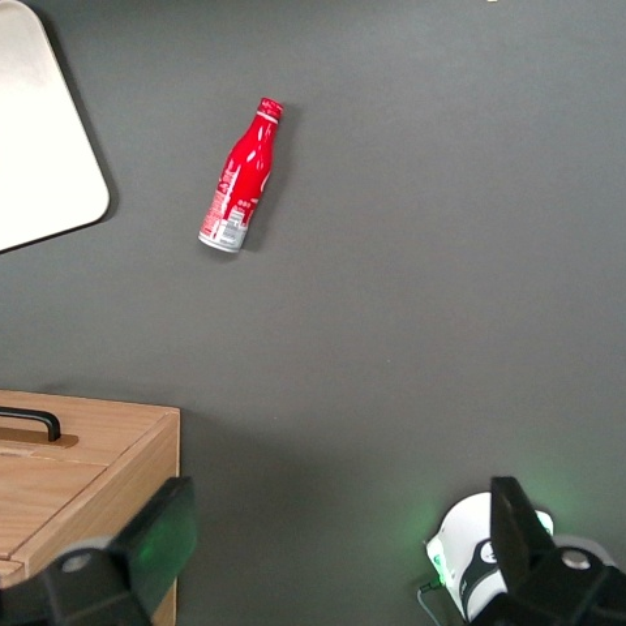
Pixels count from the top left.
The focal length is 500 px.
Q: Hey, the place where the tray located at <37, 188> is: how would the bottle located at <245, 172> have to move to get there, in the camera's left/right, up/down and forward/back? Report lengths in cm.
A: left by 28, down by 1, forward by 4
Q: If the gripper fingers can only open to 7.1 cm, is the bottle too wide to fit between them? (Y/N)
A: N
